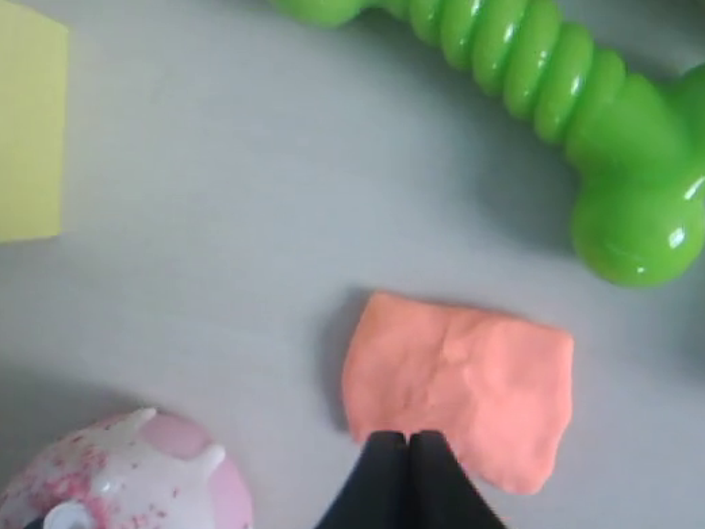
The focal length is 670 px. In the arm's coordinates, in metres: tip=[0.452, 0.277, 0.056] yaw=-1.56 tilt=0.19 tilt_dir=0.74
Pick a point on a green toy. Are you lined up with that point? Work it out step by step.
Green toy: pixel (654, 149)
Spot straight below the gripper: (431, 371)
Offset right in the picture ≈ 0.050 m
Offset up in the picture ≈ 0.059 m
Picture right, in the arm's axes = (cos(yaw), sin(yaw)) = (cos(-1.56), sin(-1.56)) = (0.011, -1.000)
Picture up, in the arm's axes = (-sin(yaw), cos(yaw)) = (1.000, 0.011)
Move = offset right × picture right + offset up × picture up = 0.050 × (0.011, -1.000) + 0.059 × (1.000, 0.011) = (0.060, -0.049) m
Target = tip + move = (0.452, 0.277) + (0.060, -0.049) = (0.512, 0.228) m
Distance to move = √(0.060² + (-0.049)²) = 0.077 m
Lined up (within 0.02 m)? 0.077 ≥ 0.02, so no
